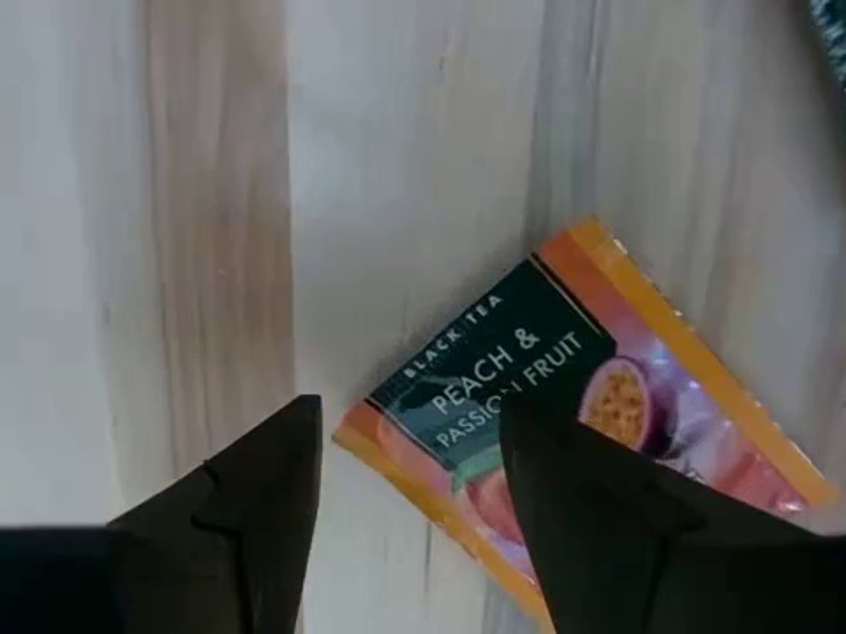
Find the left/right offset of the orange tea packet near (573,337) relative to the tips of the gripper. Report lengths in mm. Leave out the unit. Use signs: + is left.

-29

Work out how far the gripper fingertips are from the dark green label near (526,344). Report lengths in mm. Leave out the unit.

25

